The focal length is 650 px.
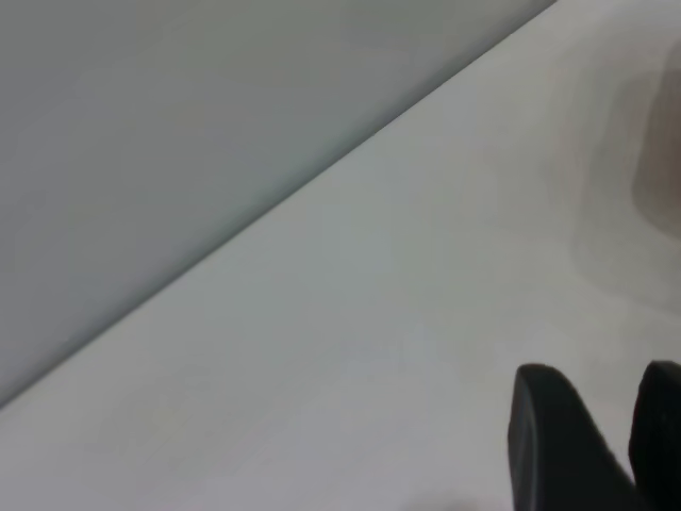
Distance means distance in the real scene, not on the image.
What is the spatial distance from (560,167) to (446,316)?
0.512 feet

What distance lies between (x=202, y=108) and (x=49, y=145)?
10.0 centimetres

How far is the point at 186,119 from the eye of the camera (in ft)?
1.44

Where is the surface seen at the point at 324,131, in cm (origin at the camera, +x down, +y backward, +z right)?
(-10.8, -53.3, -1.9)

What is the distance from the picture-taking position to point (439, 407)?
0.42m

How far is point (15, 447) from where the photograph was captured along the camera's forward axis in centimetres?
46.6

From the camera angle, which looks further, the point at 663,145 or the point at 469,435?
the point at 663,145

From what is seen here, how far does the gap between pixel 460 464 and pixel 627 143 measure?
284 mm

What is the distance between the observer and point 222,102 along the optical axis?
1.472 feet

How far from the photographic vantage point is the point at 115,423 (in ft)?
1.51

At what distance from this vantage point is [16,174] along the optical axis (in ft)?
1.27

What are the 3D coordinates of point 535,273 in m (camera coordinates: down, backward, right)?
(0.007, -0.459, 0.132)

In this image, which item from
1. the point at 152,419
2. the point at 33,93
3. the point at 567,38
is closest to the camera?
the point at 33,93

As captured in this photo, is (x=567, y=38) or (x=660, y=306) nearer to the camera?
(x=660, y=306)

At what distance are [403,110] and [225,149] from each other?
0.18m

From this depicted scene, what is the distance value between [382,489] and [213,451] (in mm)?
117

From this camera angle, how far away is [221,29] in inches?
16.19

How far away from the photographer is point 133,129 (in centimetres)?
41.8

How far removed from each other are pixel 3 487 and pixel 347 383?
0.803 feet

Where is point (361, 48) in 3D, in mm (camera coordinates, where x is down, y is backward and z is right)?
(-164, -499, 10)

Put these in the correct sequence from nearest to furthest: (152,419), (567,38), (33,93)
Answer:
(33,93) → (152,419) → (567,38)

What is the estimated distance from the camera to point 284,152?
1.705ft
